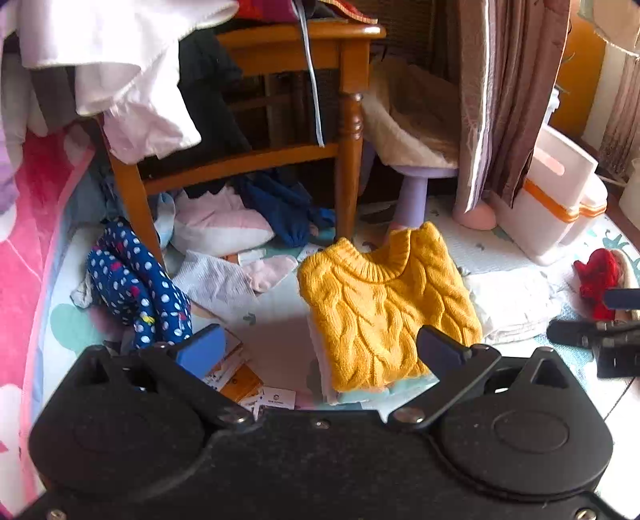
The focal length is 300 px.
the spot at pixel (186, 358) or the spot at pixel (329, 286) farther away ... The spot at pixel (329, 286).
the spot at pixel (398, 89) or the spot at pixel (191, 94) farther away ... The spot at pixel (398, 89).
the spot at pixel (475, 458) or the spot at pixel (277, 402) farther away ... The spot at pixel (277, 402).
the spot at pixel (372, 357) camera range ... 28 centimeters.
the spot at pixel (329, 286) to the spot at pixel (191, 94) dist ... 26 centimeters.
